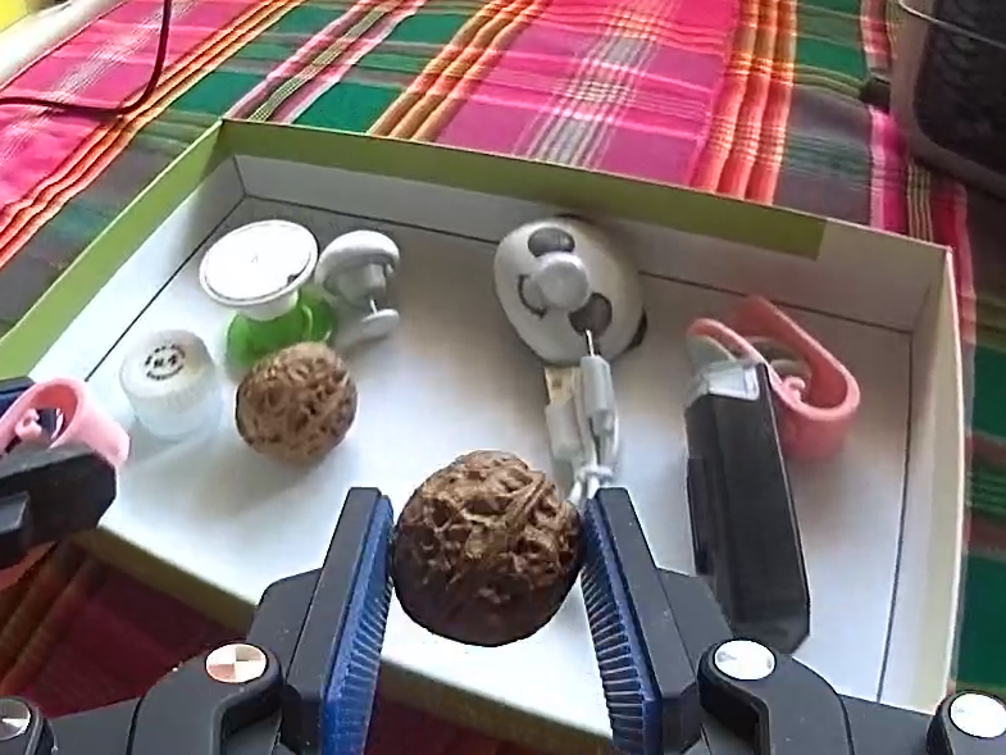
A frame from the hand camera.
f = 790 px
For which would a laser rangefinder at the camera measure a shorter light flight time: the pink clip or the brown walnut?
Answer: the brown walnut
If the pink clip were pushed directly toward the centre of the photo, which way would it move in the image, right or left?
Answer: left
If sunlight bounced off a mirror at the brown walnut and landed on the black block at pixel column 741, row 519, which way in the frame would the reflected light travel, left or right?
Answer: right
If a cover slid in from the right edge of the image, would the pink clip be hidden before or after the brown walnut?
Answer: before
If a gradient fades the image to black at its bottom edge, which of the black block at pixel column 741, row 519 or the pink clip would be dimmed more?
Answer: the black block
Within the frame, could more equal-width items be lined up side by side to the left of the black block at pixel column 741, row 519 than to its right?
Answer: yes
